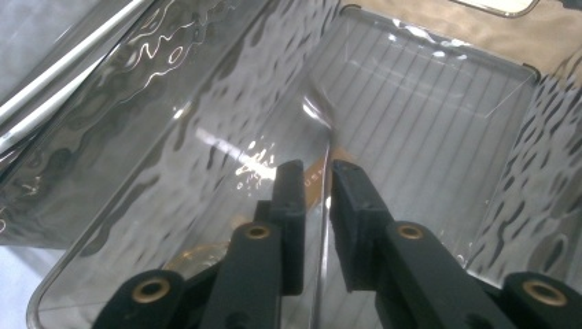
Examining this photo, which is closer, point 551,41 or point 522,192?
point 522,192

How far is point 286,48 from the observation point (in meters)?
0.188

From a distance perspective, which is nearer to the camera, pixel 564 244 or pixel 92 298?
pixel 564 244

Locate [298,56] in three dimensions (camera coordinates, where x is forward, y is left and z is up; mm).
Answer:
(209, -6, 76)

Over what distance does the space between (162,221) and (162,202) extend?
0.014 metres

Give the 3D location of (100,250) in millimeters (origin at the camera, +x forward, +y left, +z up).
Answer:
(123, 79, -36)

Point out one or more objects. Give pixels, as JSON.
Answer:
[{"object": "thin metal utensil stem", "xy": [324, 226]}]

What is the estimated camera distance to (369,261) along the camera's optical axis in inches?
3.00

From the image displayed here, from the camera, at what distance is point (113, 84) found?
151 mm

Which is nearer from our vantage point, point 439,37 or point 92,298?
point 92,298

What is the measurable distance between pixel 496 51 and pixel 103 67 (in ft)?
0.795

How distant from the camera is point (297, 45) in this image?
200mm

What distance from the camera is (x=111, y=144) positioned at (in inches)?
6.58

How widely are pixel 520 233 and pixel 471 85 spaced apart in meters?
0.114

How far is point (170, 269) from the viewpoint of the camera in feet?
0.580

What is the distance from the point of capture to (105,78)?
14.5cm

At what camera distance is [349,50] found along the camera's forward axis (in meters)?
0.222

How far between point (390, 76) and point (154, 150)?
0.165 meters
